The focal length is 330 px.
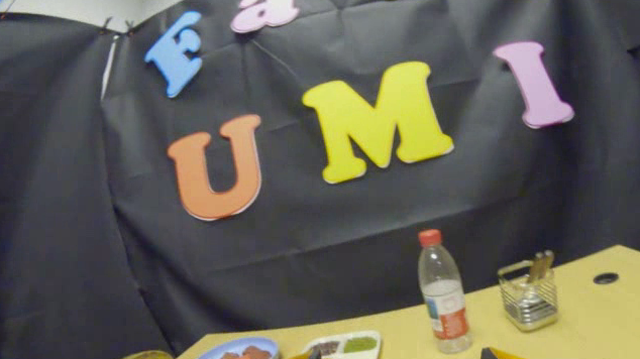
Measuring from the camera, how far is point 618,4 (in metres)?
0.553

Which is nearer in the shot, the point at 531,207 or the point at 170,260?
the point at 531,207

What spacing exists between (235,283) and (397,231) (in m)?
0.488

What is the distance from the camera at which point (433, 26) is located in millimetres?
839

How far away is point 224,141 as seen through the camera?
93.1cm

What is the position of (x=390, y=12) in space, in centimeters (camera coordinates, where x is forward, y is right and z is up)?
(86.5, 17.2, 59.8)

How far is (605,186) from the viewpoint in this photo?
65.4 cm

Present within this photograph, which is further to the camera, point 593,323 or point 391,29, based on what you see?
point 391,29

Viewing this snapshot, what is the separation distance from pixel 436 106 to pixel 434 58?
0.171 meters

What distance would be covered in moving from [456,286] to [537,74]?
2.471 ft

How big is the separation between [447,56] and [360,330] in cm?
84.4

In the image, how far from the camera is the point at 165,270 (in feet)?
2.971

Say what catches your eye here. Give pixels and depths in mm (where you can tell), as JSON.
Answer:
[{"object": "clear holder", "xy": [529, 296]}, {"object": "white divided dish", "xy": [348, 351], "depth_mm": 505}, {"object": "blue dish", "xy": [239, 356], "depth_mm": 562}, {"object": "water bottle", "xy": [445, 292]}]

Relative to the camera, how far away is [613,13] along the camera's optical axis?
23.57 inches

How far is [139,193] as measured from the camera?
92.4 cm

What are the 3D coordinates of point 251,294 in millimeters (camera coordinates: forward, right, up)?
(857, -210, -361)

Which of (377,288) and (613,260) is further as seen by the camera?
(377,288)

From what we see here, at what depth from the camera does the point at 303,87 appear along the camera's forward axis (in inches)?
35.38
